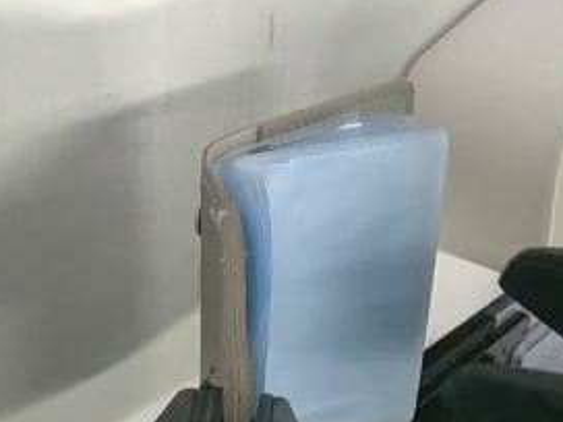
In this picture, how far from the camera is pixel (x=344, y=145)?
0.198 m
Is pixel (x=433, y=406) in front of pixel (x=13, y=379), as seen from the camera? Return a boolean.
false
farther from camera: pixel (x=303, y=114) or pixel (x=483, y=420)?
pixel (x=303, y=114)
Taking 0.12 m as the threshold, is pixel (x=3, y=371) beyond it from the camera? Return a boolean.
true
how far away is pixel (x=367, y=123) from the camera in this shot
0.214 m
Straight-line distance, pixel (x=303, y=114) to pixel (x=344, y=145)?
0.025 m
